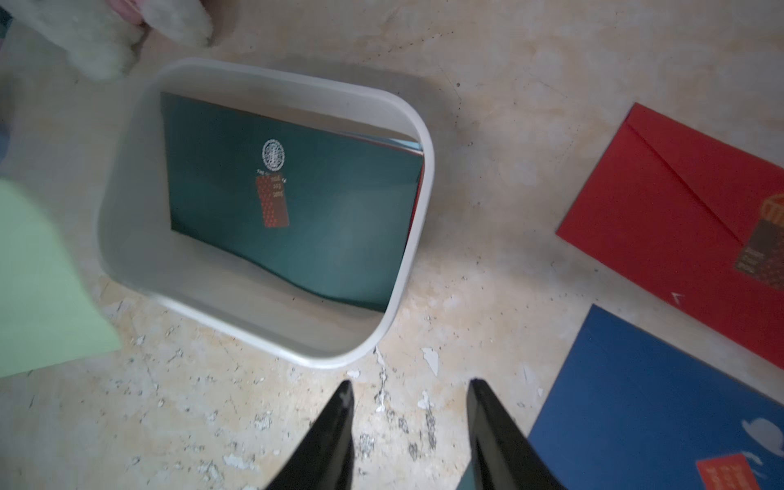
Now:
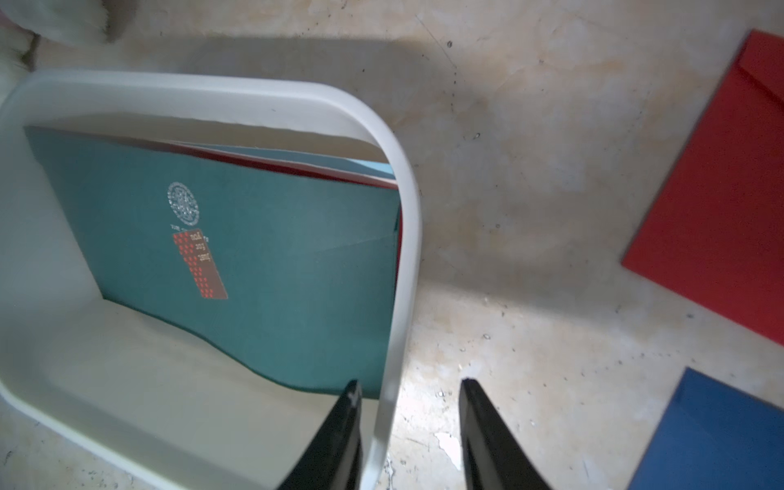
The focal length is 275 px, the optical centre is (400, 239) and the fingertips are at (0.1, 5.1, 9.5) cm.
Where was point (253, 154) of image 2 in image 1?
[327, 129]
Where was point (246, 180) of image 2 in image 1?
[327, 142]
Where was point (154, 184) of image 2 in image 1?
[253, 140]
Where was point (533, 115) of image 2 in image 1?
[507, 135]
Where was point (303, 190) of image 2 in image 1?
[365, 151]
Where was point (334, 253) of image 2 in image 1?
[373, 196]
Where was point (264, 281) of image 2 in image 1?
[318, 214]
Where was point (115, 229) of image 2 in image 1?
[210, 170]
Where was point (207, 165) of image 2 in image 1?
[301, 130]
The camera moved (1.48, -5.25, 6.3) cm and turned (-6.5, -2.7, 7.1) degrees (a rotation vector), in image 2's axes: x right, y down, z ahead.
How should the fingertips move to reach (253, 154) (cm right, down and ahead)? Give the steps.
Same point in image 1: (327, 129)
Lens distortion: small
Without the rotation = (327, 129) rotated by (6.5, 2.7, -7.1) degrees = (322, 102)
Disparity in x = 322 - 253 = 69 px
Pixels from centre = 322 - 400 = -78 px
Depth = (focal length * move right - pixels from centre * move ahead) / disparity = (275 * 1.48 - (-78) * 6.3) / 69 = (407 - (-491.4)) / 69 = 898.4 / 69 = 13.0 cm
Right of the camera ≈ -7.0 cm
Down from the camera ≈ -3.7 cm
Offset = (right, down, depth) - fingertips = (-7.0, -3.7, 13.0) - (0.1, 5.1, 9.5) = (-7.1, -8.8, 3.5) cm
Would the fingertips close on that exact spot? no
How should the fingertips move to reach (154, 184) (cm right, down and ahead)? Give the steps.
Same point in image 1: (253, 140)
Lens distortion: small
Without the rotation = (253, 140) rotated by (6.5, 2.7, -7.1) degrees = (250, 125)
Disparity in x = 250 - 154 = 96 px
Pixels from centre = 250 - 400 = -150 px
Depth = (focal length * move right - pixels from centre * move ahead) / disparity = (275 * 1.48 - (-150) * 6.3) / 96 = (407 - (-945)) / 96 = 1352 / 96 = 14.1 cm
Right of the camera ≈ -12.7 cm
Down from the camera ≈ -2.6 cm
Offset = (right, down, depth) - fingertips = (-12.7, -2.6, 14.1) - (0.1, 5.1, 9.5) = (-12.8, -7.7, 4.6) cm
Would the fingertips close on that exact spot? no
